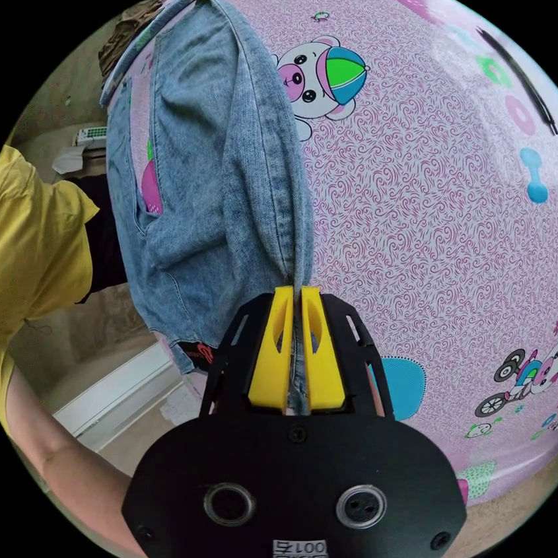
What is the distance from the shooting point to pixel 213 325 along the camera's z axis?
0.310 m

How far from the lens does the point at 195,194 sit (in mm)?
237

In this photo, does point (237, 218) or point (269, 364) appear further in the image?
point (237, 218)

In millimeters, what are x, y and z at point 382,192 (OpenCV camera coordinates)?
(87, -76, 134)

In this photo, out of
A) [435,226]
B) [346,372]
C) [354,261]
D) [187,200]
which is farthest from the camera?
[187,200]

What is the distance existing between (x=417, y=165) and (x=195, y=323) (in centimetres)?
42.0

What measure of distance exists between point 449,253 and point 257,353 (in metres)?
0.171

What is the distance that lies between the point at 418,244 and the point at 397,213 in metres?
0.033

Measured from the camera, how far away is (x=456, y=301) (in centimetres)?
12.3

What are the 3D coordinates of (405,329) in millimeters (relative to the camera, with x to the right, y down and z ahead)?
(130, 50, 158)

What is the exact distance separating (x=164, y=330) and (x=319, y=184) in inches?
19.57

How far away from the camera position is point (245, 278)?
0.688ft

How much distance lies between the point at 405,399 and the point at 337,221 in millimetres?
245

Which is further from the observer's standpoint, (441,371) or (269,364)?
(441,371)

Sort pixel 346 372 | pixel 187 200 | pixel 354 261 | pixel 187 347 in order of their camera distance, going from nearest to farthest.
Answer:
1. pixel 346 372
2. pixel 354 261
3. pixel 187 200
4. pixel 187 347

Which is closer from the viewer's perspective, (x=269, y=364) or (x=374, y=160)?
(x=269, y=364)

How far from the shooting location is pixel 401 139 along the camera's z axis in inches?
4.26

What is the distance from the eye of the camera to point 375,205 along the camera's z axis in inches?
5.55

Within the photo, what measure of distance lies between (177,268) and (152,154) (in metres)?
0.226

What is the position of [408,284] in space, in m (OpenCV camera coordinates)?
(0.120, 0.003, 0.146)

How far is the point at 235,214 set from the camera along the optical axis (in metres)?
0.184

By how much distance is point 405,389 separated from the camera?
175 millimetres

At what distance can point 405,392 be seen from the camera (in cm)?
17.6
